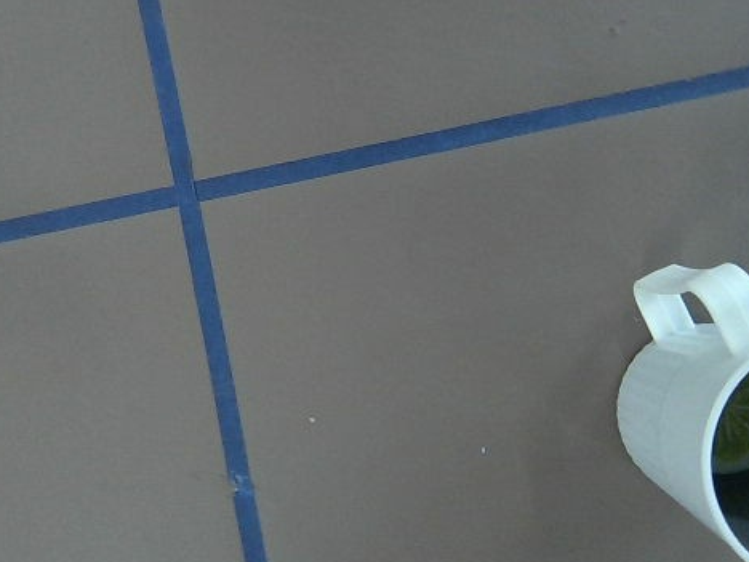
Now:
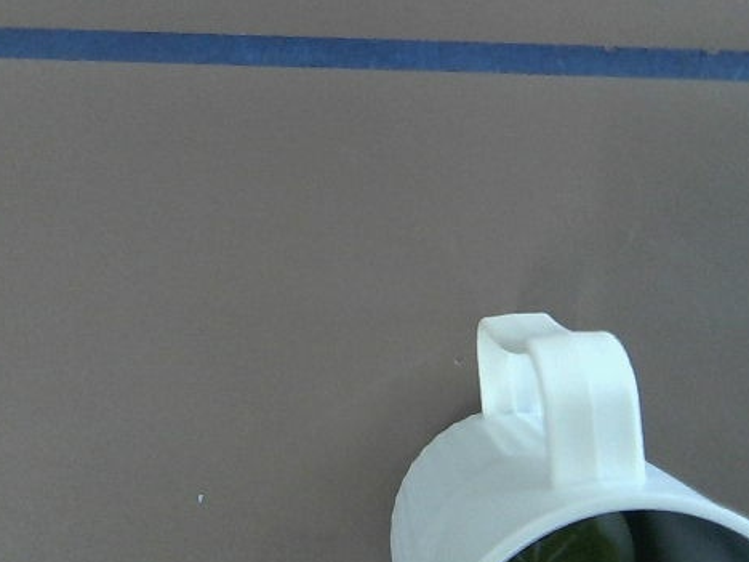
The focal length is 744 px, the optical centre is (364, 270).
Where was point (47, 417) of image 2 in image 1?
[367, 419]
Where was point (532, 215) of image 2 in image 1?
[663, 206]
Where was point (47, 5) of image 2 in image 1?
[299, 142]
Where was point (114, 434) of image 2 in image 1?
[415, 421]
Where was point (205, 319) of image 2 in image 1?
[458, 329]
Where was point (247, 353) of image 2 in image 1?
[491, 345]
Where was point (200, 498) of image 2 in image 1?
[483, 450]
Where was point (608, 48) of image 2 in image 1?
[688, 80]
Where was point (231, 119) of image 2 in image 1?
[442, 189]
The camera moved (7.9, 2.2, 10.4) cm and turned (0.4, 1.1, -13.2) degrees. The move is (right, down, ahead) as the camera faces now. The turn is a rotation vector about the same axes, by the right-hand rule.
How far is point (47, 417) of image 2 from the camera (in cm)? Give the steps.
Same point in image 1: (367, 419)
Lens distortion: small
With the camera's turn undone = (367, 419) rotated by (-0.4, -1.1, 13.2) degrees = (318, 420)
Parallax in x = 318 - 47 = 271 px
Pixels from centre = 318 - 364 = -46 px
Depth = (focal length × move right - pixels from centre × move ahead) / parallax = (744 × 7.9 - (-46) × 10.4) / 271 = (5877.6 - (-478.4)) / 271 = 6356 / 271 = 23.5 cm
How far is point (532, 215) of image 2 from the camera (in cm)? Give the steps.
Same point in image 1: (663, 206)
Lens distortion: small
With the camera's turn undone = (663, 206) rotated by (-0.4, -1.1, 13.2) degrees = (653, 279)
Parallax in x = 653 - 532 = 121 px
Pixels from centre = 653 - 364 = 289 px
Depth = (focal length × move right - pixels from centre × move ahead) / parallax = (744 × 7.9 - 289 × 10.4) / 121 = (5877.6 - 3005.6) / 121 = 2872 / 121 = 23.7 cm
